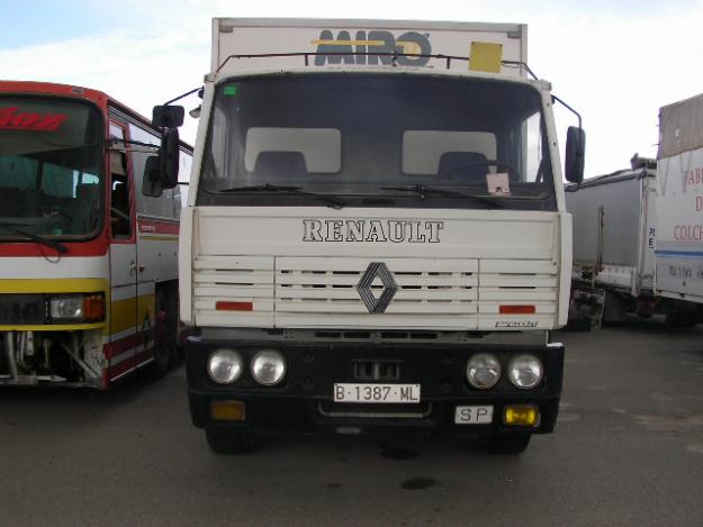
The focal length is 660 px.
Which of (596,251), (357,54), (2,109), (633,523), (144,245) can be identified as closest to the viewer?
(633,523)

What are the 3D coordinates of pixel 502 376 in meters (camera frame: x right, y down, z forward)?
(0.88, 0.66, 3.83)

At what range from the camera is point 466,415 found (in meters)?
3.84

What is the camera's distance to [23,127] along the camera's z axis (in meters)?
5.49

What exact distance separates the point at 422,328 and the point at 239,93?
1862 mm

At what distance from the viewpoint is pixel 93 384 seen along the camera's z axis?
5590mm

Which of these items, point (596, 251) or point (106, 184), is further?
point (596, 251)

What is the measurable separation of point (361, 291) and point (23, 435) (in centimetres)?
334

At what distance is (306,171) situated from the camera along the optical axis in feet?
13.3

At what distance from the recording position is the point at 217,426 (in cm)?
392

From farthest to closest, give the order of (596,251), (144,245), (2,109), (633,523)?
(596,251)
(144,245)
(2,109)
(633,523)

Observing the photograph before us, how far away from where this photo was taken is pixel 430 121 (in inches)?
164

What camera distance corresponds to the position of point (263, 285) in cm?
377

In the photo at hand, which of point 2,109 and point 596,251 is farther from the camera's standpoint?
point 596,251

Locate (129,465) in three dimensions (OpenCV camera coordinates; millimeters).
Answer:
(-1550, 1416, 4613)

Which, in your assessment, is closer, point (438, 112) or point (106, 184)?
point (438, 112)

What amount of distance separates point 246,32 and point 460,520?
4027mm

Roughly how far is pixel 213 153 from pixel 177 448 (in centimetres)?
231

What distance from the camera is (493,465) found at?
4.67m

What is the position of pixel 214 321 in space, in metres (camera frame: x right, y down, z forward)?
(-0.79, 0.34, 3.80)

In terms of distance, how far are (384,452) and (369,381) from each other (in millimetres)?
1372

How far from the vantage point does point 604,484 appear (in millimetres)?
4363

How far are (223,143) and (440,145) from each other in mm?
1360
